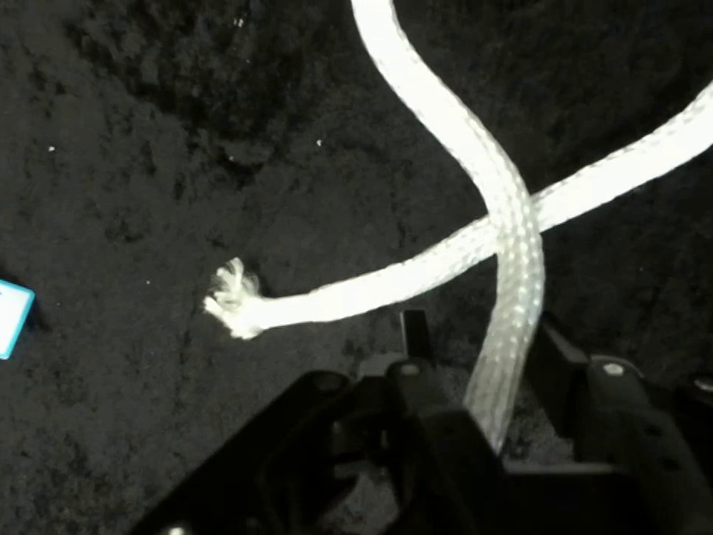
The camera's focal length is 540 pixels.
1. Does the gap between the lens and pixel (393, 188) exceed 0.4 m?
no
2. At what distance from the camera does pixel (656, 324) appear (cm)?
~19.2 cm
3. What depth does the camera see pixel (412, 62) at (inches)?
~7.1 in
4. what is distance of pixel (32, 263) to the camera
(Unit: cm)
~25.5 cm
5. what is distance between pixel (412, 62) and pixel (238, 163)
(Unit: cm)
~8.1 cm
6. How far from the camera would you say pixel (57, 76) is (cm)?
~23.2 cm
